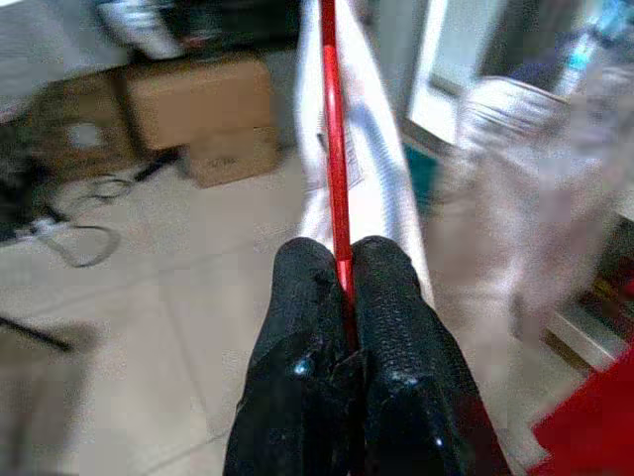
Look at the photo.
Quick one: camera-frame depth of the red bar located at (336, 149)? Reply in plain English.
Along the camera's viewing axis, the red bar located at (336, 149) is 114 millimeters out.

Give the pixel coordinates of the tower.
I can't see the tower here.

